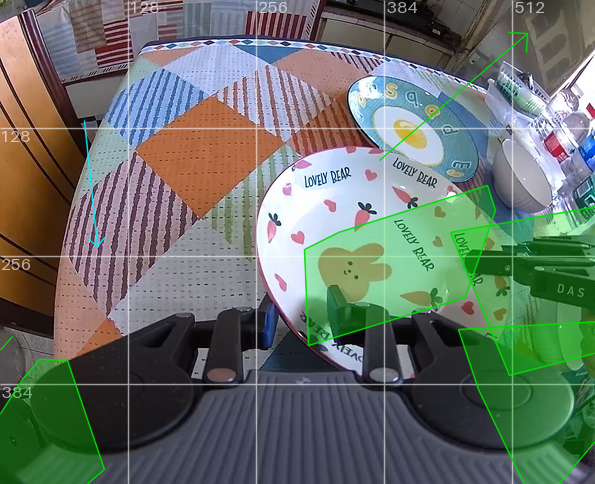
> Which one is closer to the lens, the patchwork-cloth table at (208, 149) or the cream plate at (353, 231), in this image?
The closer one is the cream plate.
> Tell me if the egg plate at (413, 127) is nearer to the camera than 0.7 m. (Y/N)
Y
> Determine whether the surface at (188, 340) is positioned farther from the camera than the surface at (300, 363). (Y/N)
N
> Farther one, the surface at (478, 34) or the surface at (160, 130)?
The surface at (478, 34) is more distant.
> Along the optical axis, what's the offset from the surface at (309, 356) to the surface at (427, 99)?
Estimated 0.166 m.
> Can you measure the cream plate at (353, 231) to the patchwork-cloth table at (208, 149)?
Close to 0.176 m.
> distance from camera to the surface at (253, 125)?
Roughly 0.301 m from the viewpoint.
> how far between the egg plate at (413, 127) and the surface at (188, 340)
It comes to 0.377 m.
